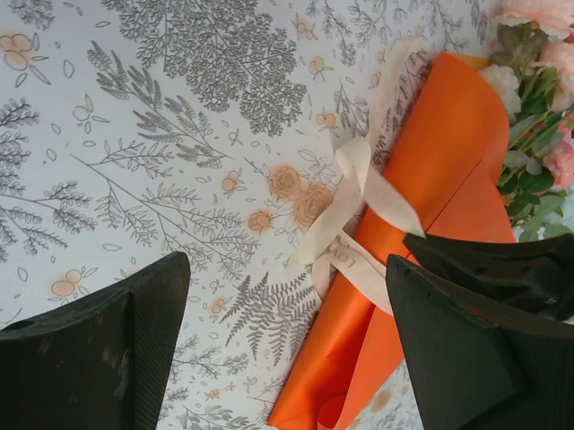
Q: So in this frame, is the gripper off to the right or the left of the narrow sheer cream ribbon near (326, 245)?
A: Left
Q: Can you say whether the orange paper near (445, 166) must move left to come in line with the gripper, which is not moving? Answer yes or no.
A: Yes
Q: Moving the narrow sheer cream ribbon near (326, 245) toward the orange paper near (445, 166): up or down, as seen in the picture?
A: Up
